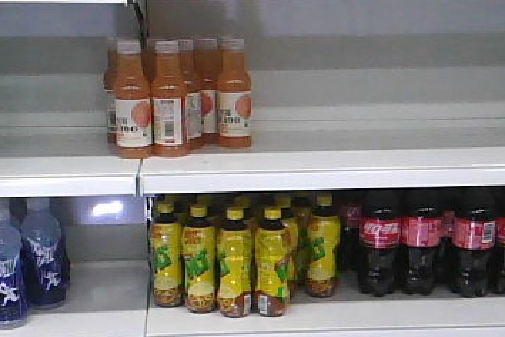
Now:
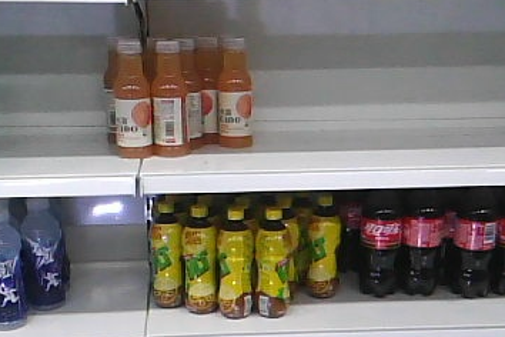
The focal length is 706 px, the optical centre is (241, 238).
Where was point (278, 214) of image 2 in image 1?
[278, 214]
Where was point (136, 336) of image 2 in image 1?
[136, 335]
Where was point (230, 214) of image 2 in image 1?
[229, 214]
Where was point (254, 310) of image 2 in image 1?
[253, 309]
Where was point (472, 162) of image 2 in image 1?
[471, 161]
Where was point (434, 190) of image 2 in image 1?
[432, 190]
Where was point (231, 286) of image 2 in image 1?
[231, 285]
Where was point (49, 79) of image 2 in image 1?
[49, 79]
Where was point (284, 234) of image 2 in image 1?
[283, 234]
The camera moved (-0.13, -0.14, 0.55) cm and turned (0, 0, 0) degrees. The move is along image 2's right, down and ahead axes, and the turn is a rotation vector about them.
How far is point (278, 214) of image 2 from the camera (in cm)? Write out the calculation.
In image 1: (278, 214)
Lens distortion: small
Without the rotation = (278, 214) rotated by (0, 0, 0) degrees = (278, 214)
Disparity in x = 278 - 278 = 0 px, too small to triangulate
Depth ≈ 126.3 cm
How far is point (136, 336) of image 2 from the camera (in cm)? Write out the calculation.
In image 1: (136, 335)
Lens distortion: small
Without the rotation = (136, 335) rotated by (0, 0, 0) degrees = (136, 335)
Disparity in y = 335 - 336 = -1 px, too small to triangulate
Depth ≈ 125.8 cm
